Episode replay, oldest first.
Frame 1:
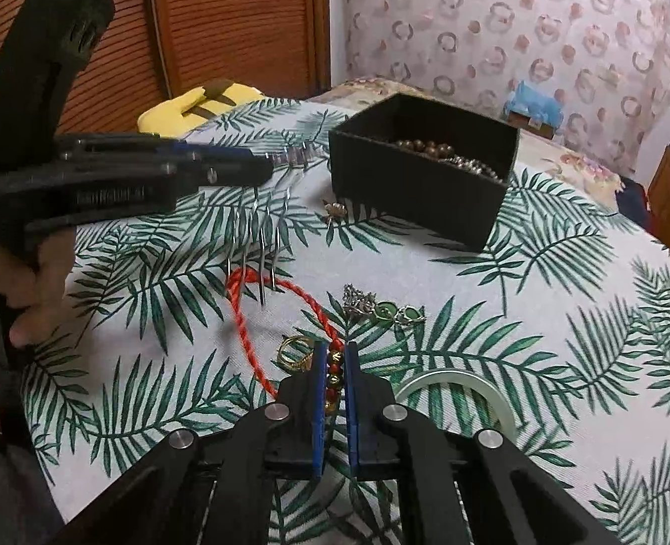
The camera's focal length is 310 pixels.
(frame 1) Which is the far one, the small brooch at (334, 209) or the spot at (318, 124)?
The spot at (318, 124).
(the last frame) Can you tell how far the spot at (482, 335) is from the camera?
159 mm.
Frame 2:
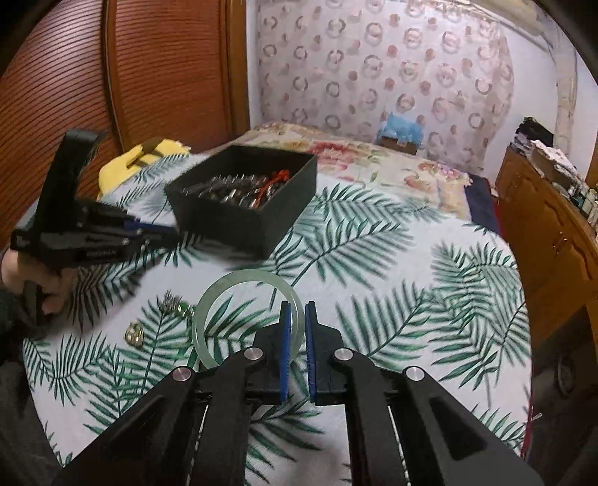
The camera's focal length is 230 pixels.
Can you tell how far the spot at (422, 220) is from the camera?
252 mm.
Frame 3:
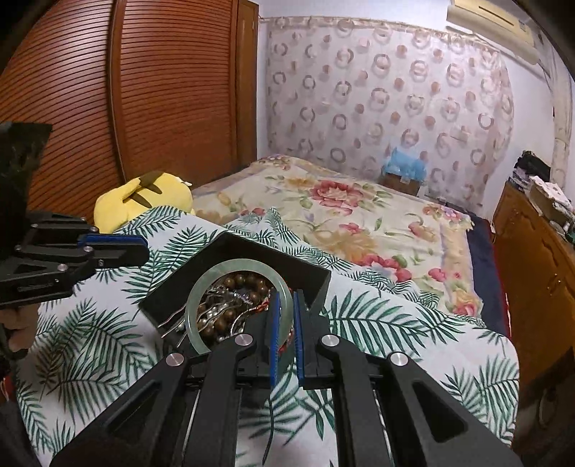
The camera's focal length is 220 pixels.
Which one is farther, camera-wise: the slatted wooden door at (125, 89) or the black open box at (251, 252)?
The slatted wooden door.
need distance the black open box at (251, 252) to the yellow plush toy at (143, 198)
582 mm.
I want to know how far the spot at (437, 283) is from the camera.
607 mm.
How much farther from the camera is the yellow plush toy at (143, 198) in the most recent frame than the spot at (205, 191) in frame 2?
335 mm.
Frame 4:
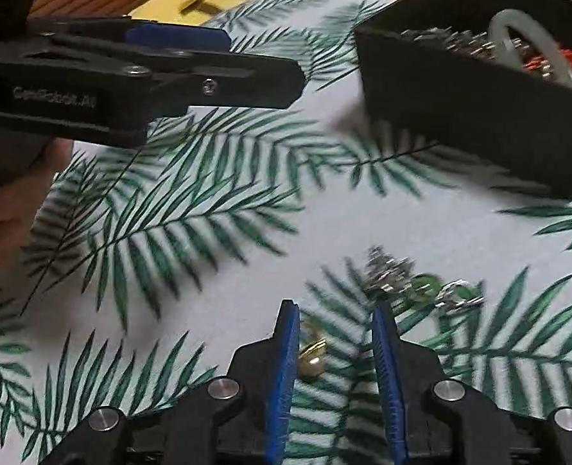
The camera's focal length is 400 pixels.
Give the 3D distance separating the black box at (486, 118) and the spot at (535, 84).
33 mm.
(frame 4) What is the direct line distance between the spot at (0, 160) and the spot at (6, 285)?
121 mm.
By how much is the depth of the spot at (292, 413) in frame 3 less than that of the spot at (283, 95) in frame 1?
987 mm.
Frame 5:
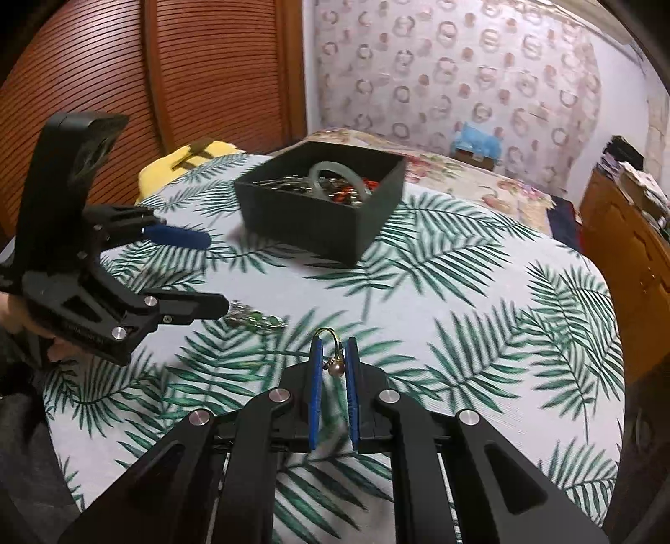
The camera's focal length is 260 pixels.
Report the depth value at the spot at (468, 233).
240 mm.
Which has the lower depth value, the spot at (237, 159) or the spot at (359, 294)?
The spot at (359, 294).
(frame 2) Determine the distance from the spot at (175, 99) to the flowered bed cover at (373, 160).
1046 mm.
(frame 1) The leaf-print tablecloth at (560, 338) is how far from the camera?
152 mm.
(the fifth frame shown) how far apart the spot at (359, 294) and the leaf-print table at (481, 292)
101 mm.
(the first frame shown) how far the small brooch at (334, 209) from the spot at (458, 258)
94 mm.
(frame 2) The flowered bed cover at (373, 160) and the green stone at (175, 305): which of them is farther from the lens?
The flowered bed cover.
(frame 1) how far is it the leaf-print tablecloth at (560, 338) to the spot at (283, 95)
1306 mm.
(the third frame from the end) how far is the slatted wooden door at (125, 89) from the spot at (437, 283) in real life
1346 mm.
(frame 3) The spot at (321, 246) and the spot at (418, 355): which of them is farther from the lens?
The spot at (321, 246).
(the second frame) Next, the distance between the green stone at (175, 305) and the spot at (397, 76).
2096 mm.
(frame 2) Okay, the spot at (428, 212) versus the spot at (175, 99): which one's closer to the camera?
The spot at (428, 212).
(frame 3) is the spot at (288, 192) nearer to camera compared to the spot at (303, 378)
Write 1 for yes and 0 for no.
0
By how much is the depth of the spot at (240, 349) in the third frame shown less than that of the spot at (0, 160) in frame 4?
57 mm.
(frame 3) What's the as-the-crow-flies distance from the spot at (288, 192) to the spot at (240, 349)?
1047 mm.
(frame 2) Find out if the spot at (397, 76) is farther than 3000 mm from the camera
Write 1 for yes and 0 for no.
0
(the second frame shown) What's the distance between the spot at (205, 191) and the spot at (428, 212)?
286 mm.
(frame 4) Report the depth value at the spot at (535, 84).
128 mm.
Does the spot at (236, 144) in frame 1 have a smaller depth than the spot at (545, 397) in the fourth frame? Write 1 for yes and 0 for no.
0
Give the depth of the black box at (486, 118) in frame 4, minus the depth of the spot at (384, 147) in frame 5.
-1068 mm.
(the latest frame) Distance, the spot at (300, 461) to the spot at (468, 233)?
251 mm.
